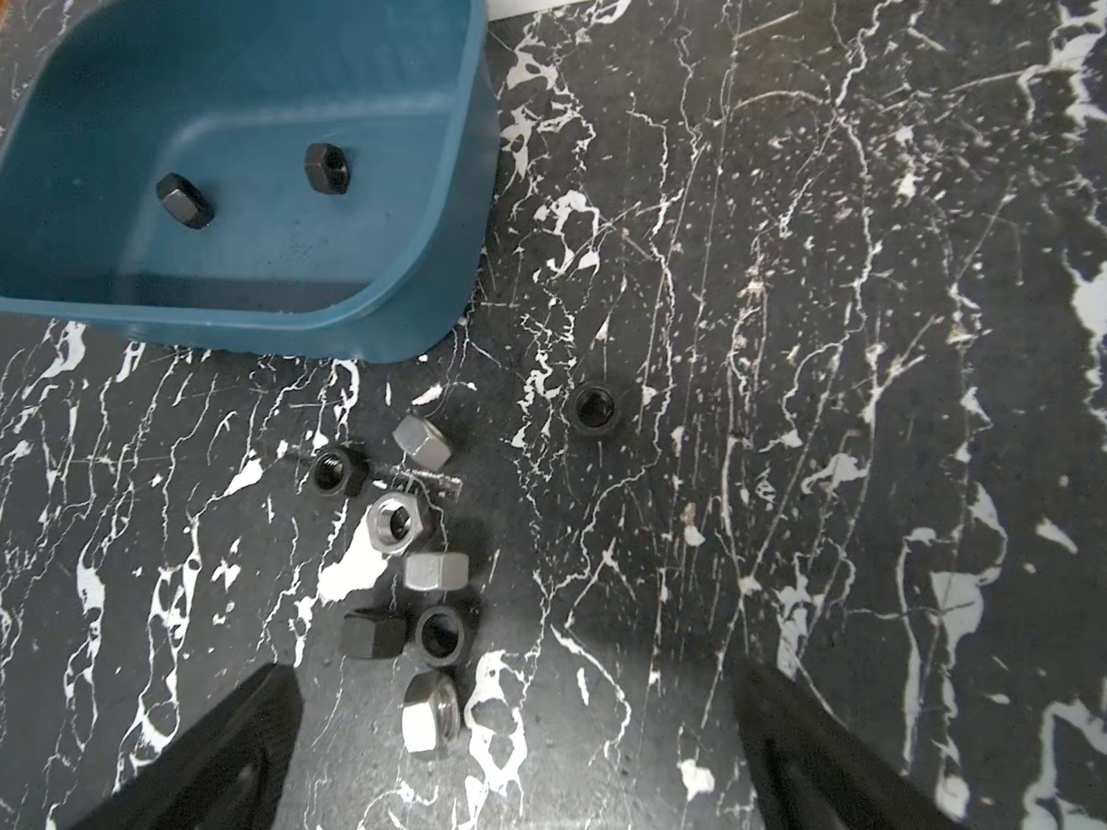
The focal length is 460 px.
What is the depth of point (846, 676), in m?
0.150
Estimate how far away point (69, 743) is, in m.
0.216
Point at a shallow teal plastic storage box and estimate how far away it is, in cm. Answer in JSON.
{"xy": [203, 90], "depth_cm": 28.9}
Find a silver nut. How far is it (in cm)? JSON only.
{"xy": [420, 439], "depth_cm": 18.2}
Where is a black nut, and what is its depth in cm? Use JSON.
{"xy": [373, 632], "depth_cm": 16.9}
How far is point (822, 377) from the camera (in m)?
0.174
